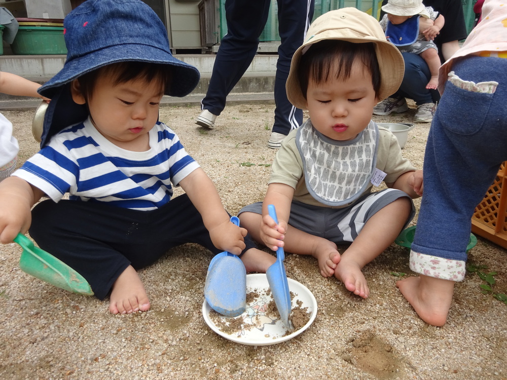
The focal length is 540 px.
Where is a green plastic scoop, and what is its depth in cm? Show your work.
Position in the image: (50, 268)
Opposite edges: (14, 241), (93, 294)
Size in pixels = √((93 - 14)² + (294 - 241)²) = 95 px
Physical size ≈ 14.4 cm
Distance = focal length × physical size / size in pixels = 540 × 14.4 / 95 = 81.9 cm
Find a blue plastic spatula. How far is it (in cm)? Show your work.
Position in the image: (279, 278)
Opposite edges: (270, 204), (286, 325)
Size in pixels = √((286 - 270)² + (325 - 204)²) = 122 px
Physical size ≈ 18.9 cm
Distance = focal length × physical size / size in pixels = 540 × 18.9 / 122 = 83.7 cm
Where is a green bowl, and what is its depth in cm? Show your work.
Position in the image: (410, 233)
Opposite edges: (396, 237), (476, 241)
Size in pixels = √((476 - 396)² + (241 - 237)²) = 80 px
Physical size ≈ 15.7 cm
Distance = focal length × physical size / size in pixels = 540 × 15.7 / 80 = 106.0 cm
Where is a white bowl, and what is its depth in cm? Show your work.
Position in the image: (259, 316)
Opposite edges: (209, 327), (316, 301)
Size in pixels = √((316 - 209)² + (327 - 301)²) = 110 px
Physical size ≈ 17.7 cm
Distance = focal length × physical size / size in pixels = 540 × 17.7 / 110 = 86.9 cm
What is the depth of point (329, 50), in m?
0.949
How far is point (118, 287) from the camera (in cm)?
93.4
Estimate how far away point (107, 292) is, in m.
0.929
